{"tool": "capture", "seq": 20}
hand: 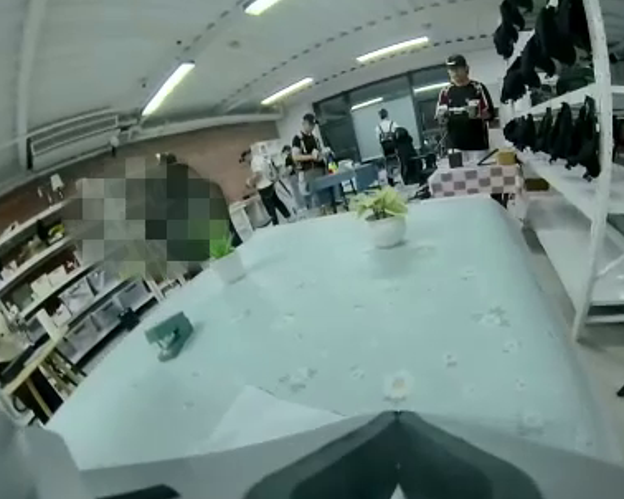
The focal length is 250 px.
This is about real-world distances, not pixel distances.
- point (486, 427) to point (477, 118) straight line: 260.1 centimetres
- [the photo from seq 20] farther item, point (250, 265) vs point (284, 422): point (250, 265)
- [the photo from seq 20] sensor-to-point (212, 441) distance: 15.2 centimetres
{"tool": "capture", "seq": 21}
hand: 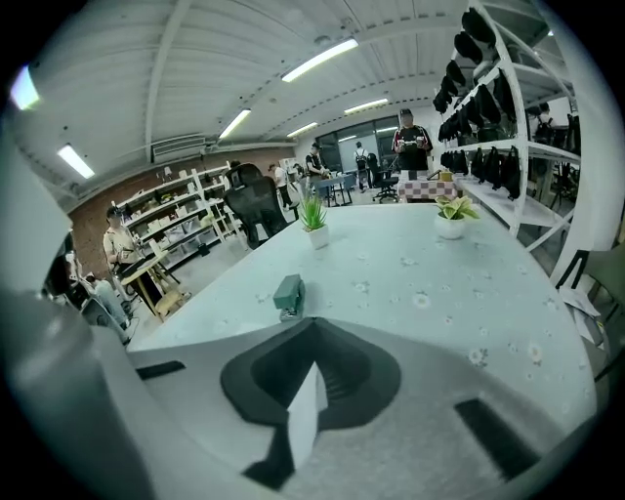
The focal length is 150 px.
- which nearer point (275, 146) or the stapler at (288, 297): the stapler at (288, 297)
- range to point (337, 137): 488.9 centimetres
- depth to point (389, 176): 349.4 centimetres
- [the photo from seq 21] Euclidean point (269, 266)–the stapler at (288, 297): 17.2 centimetres
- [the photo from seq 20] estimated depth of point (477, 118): 184.9 centimetres
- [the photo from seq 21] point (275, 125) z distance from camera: 396.3 centimetres
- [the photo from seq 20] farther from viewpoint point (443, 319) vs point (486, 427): point (443, 319)
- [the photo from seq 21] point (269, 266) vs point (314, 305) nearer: point (314, 305)
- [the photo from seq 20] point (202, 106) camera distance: 499.2 centimetres
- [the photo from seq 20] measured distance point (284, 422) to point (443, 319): 13.9 centimetres
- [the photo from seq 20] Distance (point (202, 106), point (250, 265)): 577.7 centimetres
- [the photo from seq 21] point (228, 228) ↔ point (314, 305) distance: 423.9 centimetres
